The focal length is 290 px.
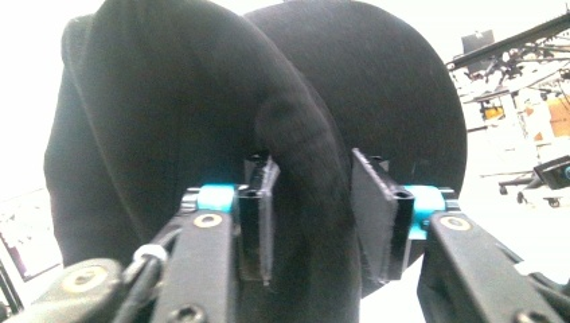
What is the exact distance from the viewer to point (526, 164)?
217.5 cm

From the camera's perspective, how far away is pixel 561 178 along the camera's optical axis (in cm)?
30.8

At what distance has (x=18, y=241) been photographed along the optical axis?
1.180 meters

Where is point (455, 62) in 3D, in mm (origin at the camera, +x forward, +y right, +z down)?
(1014, 601, -344)

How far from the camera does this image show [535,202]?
159.6 cm

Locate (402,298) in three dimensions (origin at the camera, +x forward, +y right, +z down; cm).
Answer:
(49.7, 20.4, 23.6)

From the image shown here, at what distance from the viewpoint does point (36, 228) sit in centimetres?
123.3

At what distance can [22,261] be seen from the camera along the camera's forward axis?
1173 mm

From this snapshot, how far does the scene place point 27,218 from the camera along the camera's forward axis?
1.218 meters

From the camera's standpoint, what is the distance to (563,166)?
1.062 feet

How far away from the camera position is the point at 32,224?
1.226m
